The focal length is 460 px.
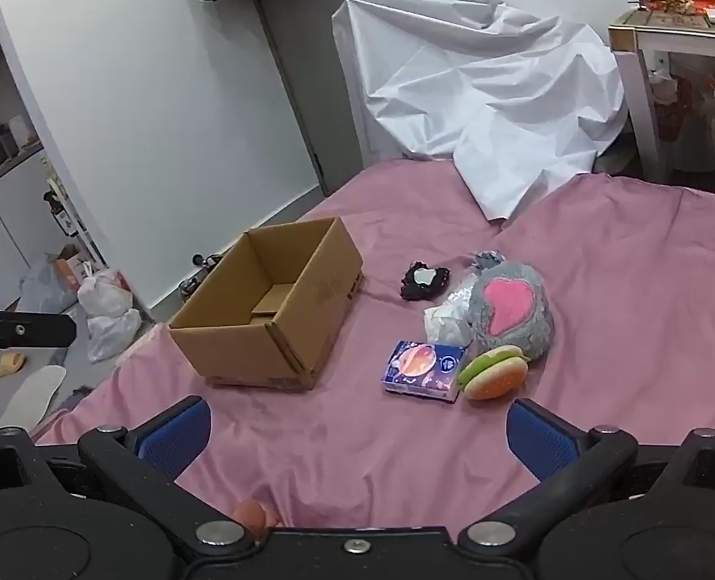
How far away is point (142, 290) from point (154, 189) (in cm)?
36.3

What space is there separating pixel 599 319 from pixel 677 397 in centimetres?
11.6

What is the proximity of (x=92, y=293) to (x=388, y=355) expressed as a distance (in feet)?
4.409

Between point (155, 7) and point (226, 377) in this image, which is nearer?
point (226, 377)

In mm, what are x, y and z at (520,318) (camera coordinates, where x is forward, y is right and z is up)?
(368, 135, -24)

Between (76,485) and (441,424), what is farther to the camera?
(441,424)

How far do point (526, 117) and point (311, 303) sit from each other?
1.860ft

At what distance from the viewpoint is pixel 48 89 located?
3.648ft

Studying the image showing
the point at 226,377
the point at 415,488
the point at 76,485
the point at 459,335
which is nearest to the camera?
the point at 76,485

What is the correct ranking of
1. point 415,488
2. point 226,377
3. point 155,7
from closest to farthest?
point 415,488, point 226,377, point 155,7

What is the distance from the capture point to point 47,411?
4.362ft

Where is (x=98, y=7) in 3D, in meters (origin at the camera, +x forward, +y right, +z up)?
(1.118, -0.842, 0.920)

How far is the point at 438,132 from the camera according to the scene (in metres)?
0.843

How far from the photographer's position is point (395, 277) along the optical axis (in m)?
0.583

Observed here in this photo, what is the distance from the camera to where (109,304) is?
4.756 ft

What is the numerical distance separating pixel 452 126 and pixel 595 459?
0.846 meters

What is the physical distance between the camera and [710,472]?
0.065m

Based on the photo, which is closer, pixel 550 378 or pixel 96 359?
pixel 550 378

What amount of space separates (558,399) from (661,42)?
50.6cm

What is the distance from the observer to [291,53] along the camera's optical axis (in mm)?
1598

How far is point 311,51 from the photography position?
152.8 centimetres

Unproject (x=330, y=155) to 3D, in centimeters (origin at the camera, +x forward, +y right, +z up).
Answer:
(182.9, -10.8, 54.8)

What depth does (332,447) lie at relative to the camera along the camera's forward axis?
1.311ft
